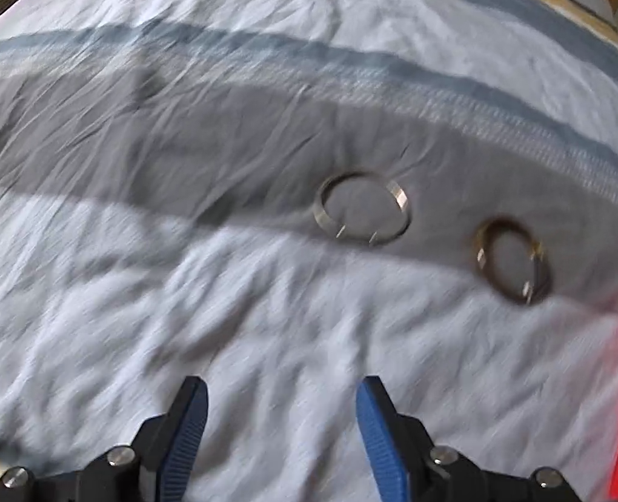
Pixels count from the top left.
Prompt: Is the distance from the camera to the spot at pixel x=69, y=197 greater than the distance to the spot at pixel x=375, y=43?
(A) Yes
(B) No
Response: B

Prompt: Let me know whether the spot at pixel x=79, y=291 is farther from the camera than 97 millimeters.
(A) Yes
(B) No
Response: A

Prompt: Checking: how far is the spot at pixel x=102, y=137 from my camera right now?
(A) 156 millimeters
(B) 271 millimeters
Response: B

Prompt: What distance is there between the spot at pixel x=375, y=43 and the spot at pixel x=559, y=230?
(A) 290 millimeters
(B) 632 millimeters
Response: A

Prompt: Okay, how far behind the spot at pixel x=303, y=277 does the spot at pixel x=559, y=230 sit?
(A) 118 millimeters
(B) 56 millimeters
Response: B

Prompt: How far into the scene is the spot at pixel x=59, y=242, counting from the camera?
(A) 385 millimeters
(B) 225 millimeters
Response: B

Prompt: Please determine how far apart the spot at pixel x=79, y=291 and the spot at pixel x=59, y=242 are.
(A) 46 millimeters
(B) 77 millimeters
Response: A

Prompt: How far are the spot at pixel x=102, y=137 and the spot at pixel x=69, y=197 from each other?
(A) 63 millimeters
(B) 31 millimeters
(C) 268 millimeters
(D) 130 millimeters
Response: A

